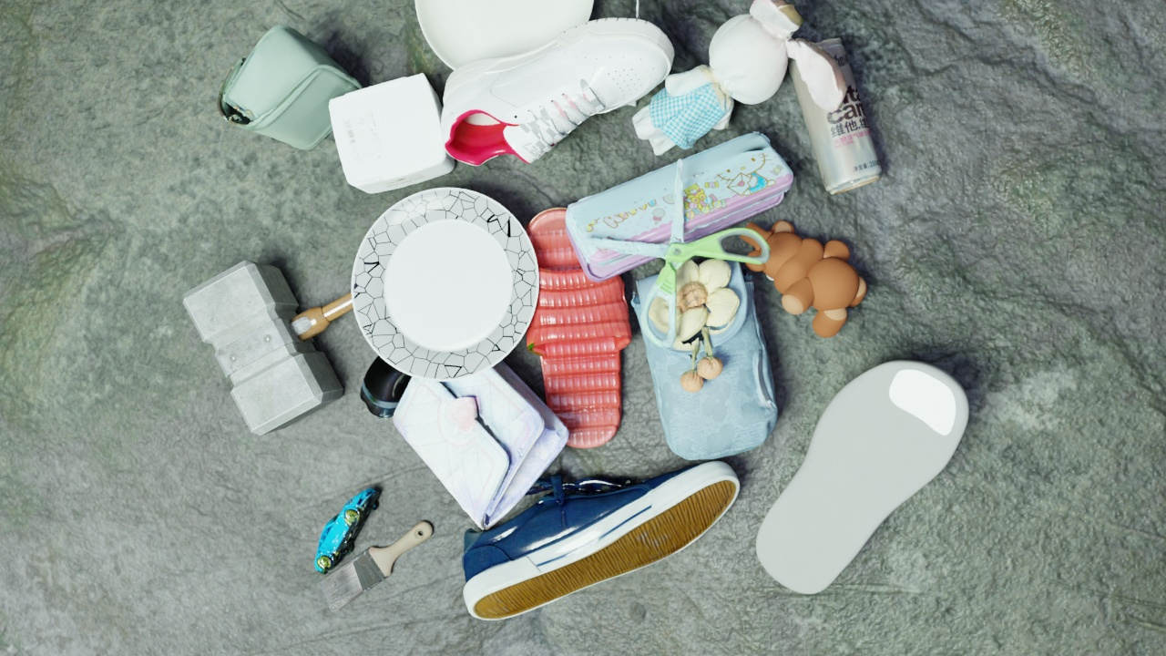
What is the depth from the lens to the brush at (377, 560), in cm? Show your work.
Edge pixels: (325, 598), (433, 526)
True size across the line of sight ≈ 14.2 cm
Size in the image = √((433 - 325)² + (598 - 526)²) = 130 px
Focal length ≈ 840 px
Distance from the camera = focal length · true size / size in the image = 840 · 14.2 / 130 = 91.8 cm
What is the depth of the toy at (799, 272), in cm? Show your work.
Edge pixels: (747, 224), (856, 306)
True size across the line of sight ≈ 13.1 cm
Size in the image = √((856 - 747)² + (306 - 224)²) = 136 px
Distance from the camera = focal length · true size / size in the image = 840 · 13.1 / 136 = 80.9 cm
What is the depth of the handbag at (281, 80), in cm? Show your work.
Edge pixels: (234, 66), (331, 132)
True size across the line of sight ≈ 11.7 cm
Size in the image = √((331 - 234)² + (132 - 66)²) = 117 px
Distance from the camera = focal length · true size / size in the image = 840 · 11.7 / 117 = 84.0 cm
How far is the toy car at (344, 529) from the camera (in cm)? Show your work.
Edge pixels: (371, 486), (321, 573)
True size across the line of sight ≈ 10.8 cm
Size in the image = √((371 - 321)² + (573 - 486)²) = 100 px
Distance from the camera = focal length · true size / size in the image = 840 · 10.8 / 100 = 90.7 cm
